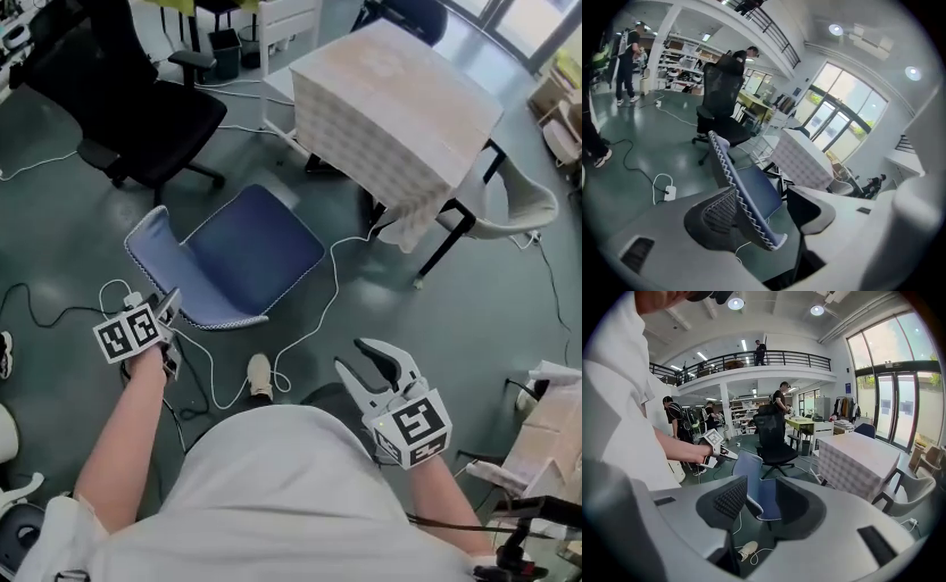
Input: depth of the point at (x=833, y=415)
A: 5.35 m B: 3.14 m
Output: B
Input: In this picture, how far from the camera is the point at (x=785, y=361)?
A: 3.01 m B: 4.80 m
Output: A
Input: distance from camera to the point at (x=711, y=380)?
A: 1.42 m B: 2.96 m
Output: B
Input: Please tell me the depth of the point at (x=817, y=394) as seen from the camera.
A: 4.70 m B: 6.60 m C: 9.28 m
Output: A
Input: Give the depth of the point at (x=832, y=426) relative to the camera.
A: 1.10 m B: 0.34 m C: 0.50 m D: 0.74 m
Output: A
